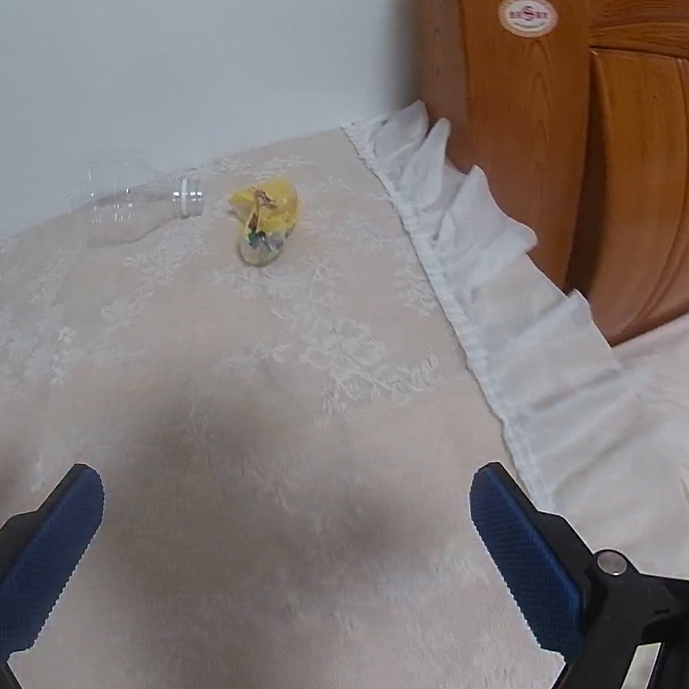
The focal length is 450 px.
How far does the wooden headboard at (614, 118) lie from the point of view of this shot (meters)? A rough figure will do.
The camera is 0.28m from the wooden headboard at (614, 118).

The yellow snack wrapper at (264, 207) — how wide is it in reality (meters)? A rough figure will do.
Close to 0.04m.

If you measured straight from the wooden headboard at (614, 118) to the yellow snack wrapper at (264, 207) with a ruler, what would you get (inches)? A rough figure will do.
Close to 13in.

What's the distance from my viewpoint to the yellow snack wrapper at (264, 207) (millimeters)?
It's about 301mm away.

